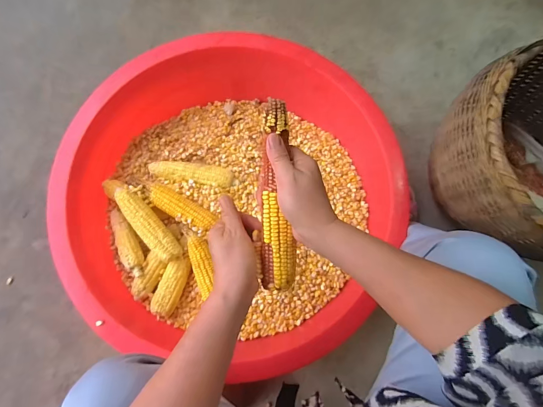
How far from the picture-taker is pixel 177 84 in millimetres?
736

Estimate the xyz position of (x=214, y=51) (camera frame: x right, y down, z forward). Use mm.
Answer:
(-129, -341, 681)

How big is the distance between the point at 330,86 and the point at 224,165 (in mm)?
304

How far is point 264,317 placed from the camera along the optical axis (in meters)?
0.632

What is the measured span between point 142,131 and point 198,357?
24.24 inches

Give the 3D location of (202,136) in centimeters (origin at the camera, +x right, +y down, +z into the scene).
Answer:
(-17.2, -16.8, 76.2)

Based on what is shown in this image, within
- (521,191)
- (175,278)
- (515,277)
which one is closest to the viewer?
(515,277)

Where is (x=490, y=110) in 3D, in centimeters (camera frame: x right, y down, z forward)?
(37.6, -16.0, 52.3)

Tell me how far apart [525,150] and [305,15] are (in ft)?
2.213

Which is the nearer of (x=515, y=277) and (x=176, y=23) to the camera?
(x=515, y=277)

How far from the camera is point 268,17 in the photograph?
0.896 meters

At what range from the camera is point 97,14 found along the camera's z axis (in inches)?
34.46

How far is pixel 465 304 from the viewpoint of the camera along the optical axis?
0.264m

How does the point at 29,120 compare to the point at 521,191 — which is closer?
the point at 521,191

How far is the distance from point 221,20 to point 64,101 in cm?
49.1

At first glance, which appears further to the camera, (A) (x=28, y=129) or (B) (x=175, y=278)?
(A) (x=28, y=129)

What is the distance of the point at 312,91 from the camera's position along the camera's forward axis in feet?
2.391

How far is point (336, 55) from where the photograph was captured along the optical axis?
89.3 centimetres

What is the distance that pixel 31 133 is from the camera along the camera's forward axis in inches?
31.36

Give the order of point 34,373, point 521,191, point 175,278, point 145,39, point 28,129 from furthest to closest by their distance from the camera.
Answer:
point 145,39 → point 28,129 → point 34,373 → point 175,278 → point 521,191

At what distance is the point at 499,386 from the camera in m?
0.239

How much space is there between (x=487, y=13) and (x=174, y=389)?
127.0 cm

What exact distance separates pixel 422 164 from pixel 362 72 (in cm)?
31.7
